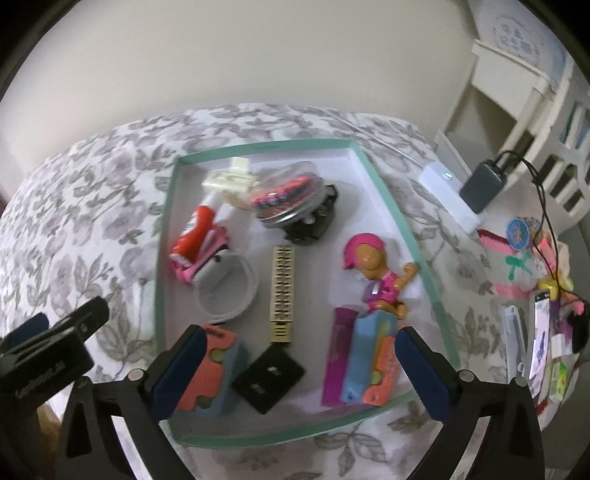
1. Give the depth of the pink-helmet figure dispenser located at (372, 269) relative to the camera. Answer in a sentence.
The pink-helmet figure dispenser located at (372, 269) sits 17.8 centimetres from the camera.
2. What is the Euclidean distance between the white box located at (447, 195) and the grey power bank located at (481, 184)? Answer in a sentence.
The estimated distance from the grey power bank located at (481, 184) to the white box located at (447, 195) is 6.1 centimetres.
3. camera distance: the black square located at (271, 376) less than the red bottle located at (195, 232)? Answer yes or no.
Yes
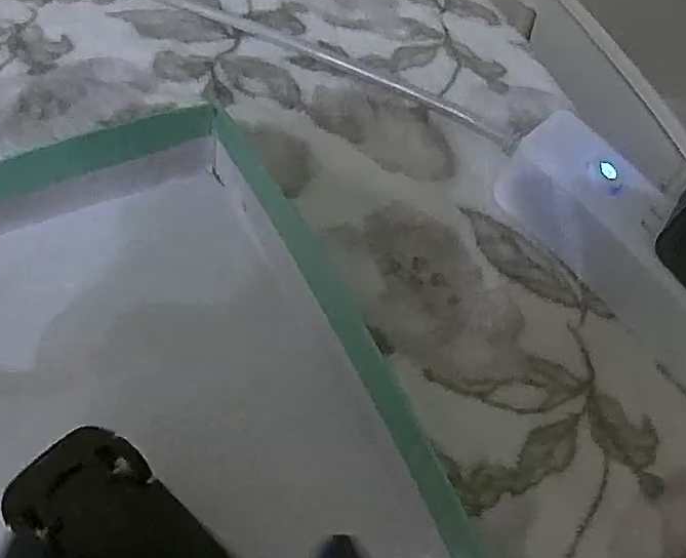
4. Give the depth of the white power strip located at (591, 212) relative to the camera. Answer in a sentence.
The white power strip located at (591, 212) sits 23.1 centimetres from the camera.
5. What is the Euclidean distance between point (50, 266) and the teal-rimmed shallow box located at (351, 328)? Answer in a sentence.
The estimated distance from the teal-rimmed shallow box located at (351, 328) to point (50, 266) is 10.1 centimetres.
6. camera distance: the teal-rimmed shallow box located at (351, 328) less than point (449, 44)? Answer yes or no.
Yes
